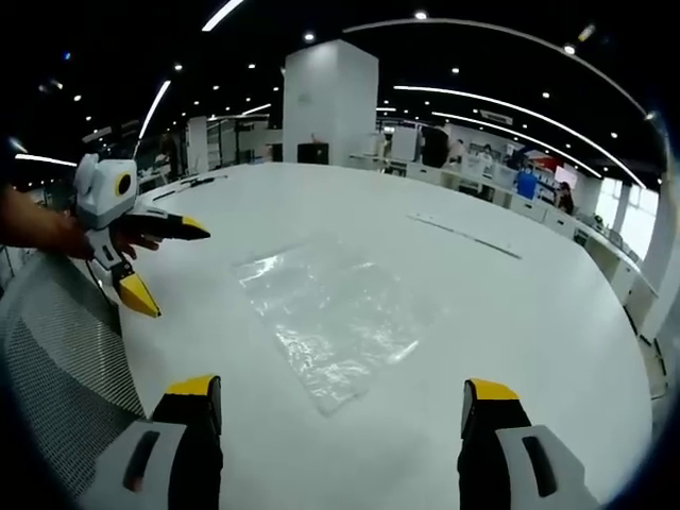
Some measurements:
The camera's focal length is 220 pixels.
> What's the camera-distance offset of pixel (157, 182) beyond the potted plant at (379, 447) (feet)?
This photo doesn't show any potted plant.
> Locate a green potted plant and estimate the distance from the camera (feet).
I don't see any green potted plant in this image.
> How far away from the viewer does the white pillar at (329, 100) sit (feet)?
~6.9 ft
